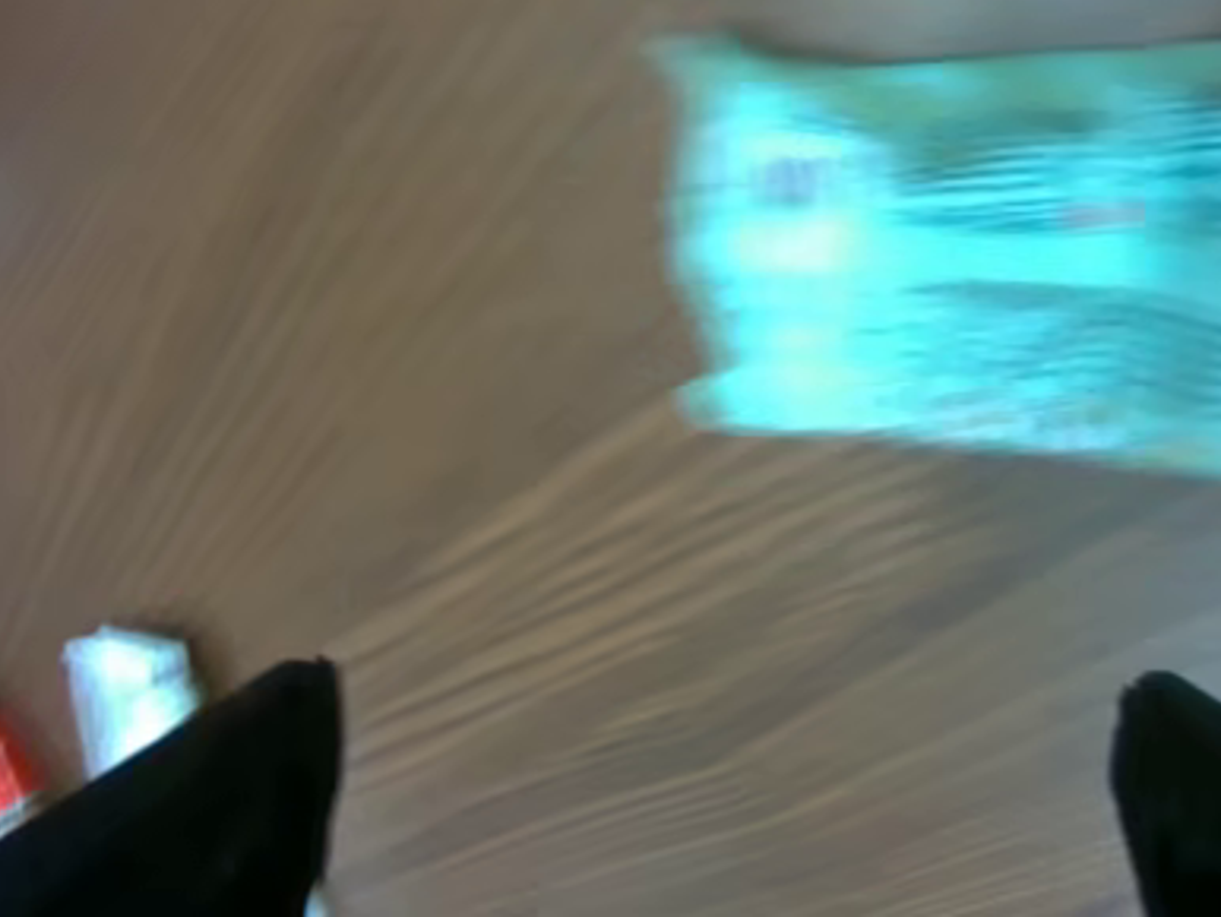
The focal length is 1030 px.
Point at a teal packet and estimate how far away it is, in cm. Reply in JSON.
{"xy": [1032, 251], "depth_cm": 20.7}
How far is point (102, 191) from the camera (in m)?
0.316
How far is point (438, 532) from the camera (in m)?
0.304
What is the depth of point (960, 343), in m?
0.219
